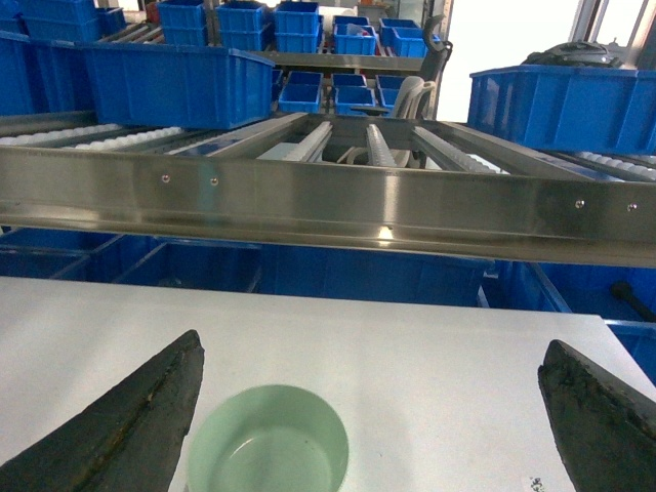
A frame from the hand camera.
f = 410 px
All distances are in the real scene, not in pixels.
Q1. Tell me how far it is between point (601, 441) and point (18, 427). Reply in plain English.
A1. About 0.463 m.

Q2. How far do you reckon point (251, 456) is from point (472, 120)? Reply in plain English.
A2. About 1.127 m.

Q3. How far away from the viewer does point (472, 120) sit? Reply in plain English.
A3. Around 1.203 m.

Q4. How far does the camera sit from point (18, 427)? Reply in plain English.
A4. The depth is 0.371 m.

